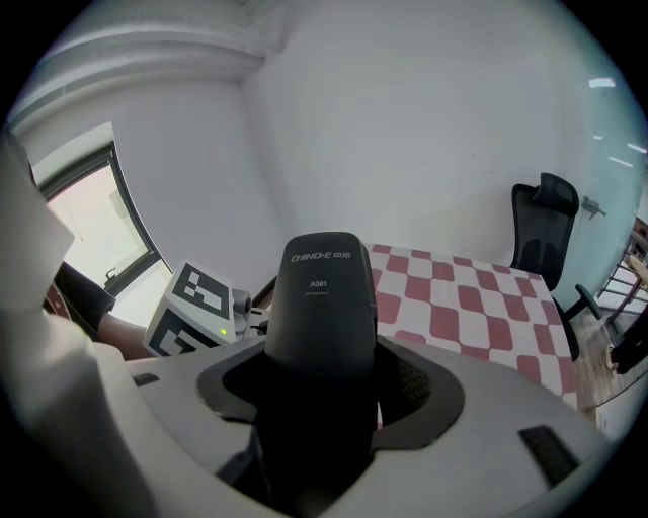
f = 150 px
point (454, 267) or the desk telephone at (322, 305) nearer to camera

the desk telephone at (322, 305)

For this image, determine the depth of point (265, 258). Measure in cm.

approx. 142.2 centimetres

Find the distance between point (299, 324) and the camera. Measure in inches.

approx. 3.2 inches

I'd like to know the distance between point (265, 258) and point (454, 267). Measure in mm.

approx. 1422 millimetres

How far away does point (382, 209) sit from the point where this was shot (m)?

approx. 0.968 metres

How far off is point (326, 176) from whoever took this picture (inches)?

approx. 39.6 inches

